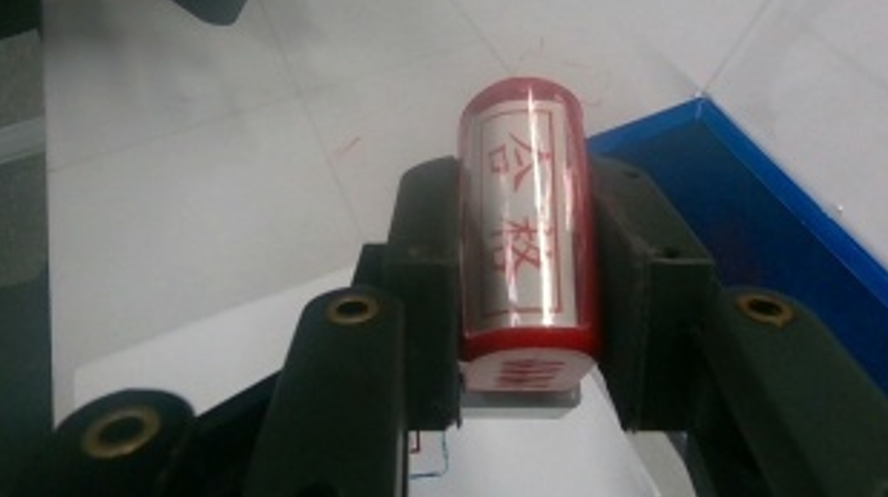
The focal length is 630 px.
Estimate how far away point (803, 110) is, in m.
0.27
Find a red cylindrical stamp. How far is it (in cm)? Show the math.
Pixel: (527, 219)
Endpoints: (526, 78), (531, 388)
Size in pixels = sqrt((531 - 526)^2 + (388 - 78)^2) = 310 px
Real size ≈ 4.5 cm
Distance = focal length * real size / size in pixels = 630 * 4.5 / 310 = 9.1 cm
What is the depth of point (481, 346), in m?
0.08
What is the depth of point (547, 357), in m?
0.08
